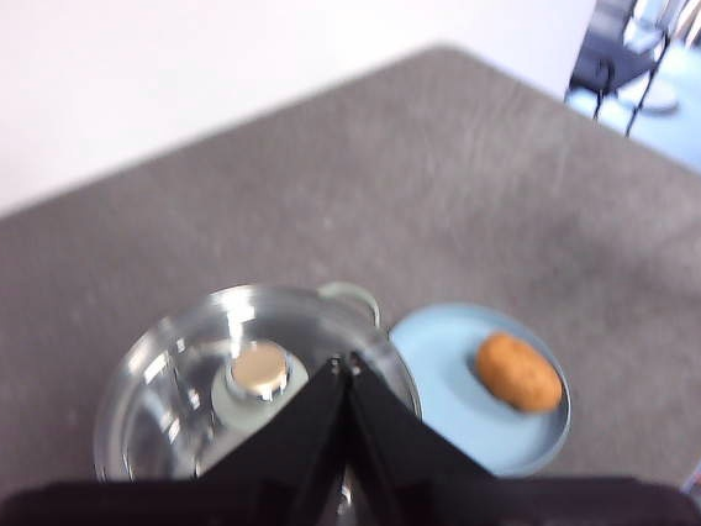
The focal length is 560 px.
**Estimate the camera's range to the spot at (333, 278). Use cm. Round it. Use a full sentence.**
Seen from the camera, the spot at (333, 278) lies at a depth of 72 centimetres.

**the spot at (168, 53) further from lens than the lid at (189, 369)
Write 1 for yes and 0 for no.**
1

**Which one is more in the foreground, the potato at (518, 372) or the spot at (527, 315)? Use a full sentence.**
Out of the potato at (518, 372) and the spot at (527, 315), closest to the camera is the potato at (518, 372).

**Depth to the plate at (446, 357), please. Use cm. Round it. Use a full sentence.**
From the lens, the plate at (446, 357) is about 64 centimetres away.

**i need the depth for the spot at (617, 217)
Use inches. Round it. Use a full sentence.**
The spot at (617, 217) sits 33 inches from the camera.

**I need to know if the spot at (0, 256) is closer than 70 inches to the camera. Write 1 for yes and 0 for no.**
1

